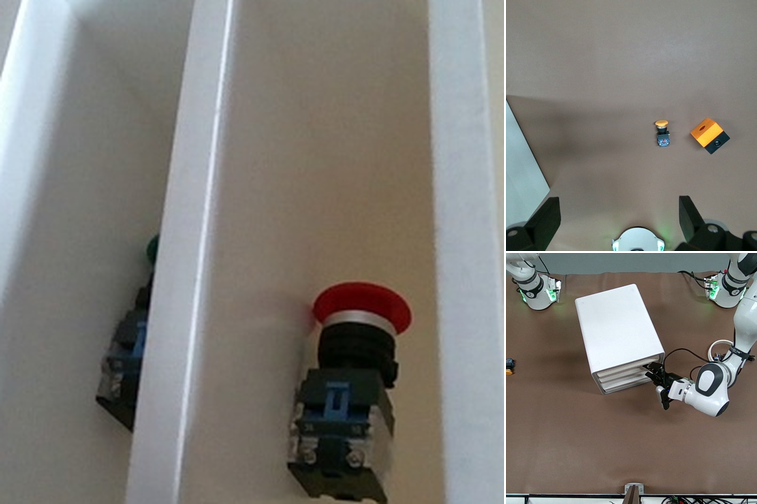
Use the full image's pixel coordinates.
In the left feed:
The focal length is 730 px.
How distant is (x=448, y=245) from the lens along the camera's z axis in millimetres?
145

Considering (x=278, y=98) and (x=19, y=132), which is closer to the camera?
(x=19, y=132)

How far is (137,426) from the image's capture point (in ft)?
0.538

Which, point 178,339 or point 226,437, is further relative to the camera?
point 226,437

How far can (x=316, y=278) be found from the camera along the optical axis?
0.305 m

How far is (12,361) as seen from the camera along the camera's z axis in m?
0.214

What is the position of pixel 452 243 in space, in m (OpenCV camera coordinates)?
(0.038, -0.001, 0.145)

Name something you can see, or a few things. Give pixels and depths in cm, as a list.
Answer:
- red-capped button [348,395]: 25.8 cm

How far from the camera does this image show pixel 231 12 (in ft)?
0.736

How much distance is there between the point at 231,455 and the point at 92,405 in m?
0.076

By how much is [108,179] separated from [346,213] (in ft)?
0.408

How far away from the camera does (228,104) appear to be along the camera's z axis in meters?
0.212

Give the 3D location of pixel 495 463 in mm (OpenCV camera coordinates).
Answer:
(41, 36, 124)

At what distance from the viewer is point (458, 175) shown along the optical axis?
0.152m

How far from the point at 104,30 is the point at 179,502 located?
0.185m

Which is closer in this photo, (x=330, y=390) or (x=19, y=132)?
(x=19, y=132)

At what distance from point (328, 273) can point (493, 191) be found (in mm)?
174

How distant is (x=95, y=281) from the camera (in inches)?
10.38
